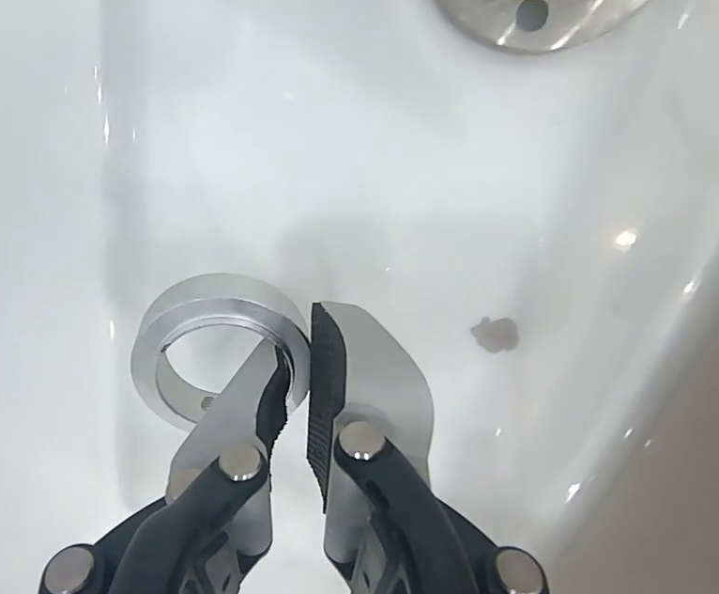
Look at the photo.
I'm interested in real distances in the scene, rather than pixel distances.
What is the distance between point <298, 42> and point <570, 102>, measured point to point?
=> 2.8 in
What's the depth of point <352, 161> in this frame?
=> 5.1 in
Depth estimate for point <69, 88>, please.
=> 4.9 in
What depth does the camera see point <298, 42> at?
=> 4.7 in
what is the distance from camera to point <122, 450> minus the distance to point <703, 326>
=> 1.8 in
